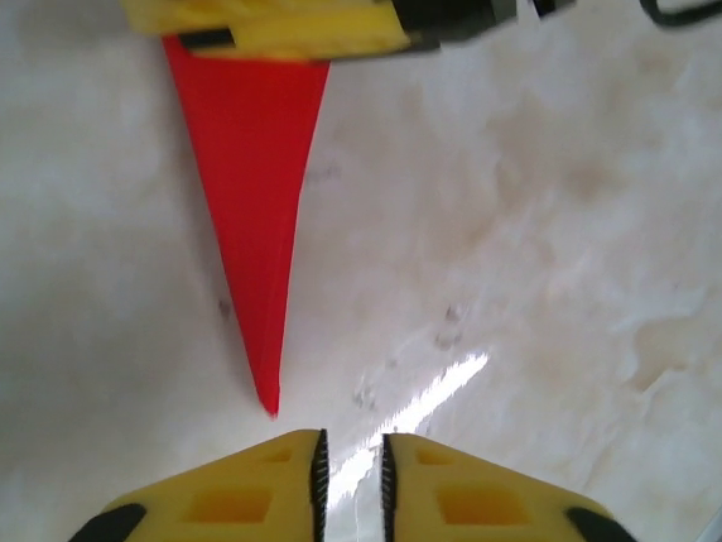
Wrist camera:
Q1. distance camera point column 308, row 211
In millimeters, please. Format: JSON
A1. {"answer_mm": 171}

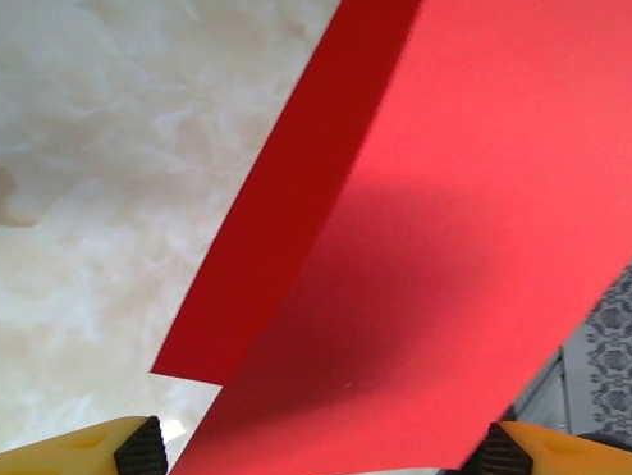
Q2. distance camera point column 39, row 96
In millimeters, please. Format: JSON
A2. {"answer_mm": 203}

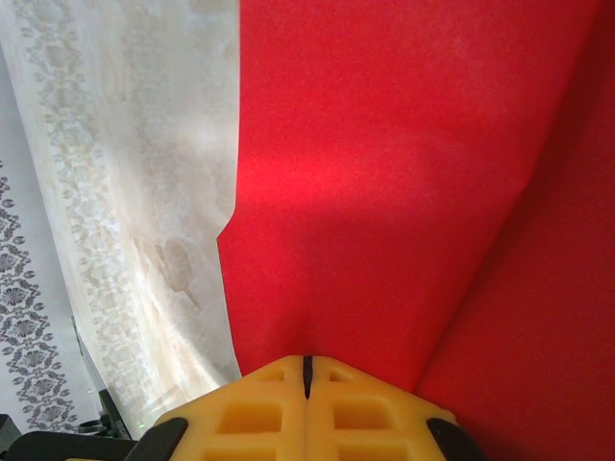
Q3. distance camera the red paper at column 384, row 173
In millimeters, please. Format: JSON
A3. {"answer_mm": 65}

